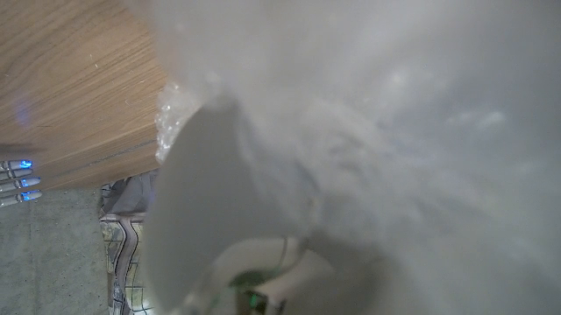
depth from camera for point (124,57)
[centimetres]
Depth: 23.8 cm.
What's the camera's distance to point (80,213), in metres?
The camera is 0.836 m from point (80,213).
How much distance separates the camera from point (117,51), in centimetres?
Estimated at 22.8 cm.
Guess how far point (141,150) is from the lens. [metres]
0.566 m or so.
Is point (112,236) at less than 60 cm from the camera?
No
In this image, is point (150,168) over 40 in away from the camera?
No
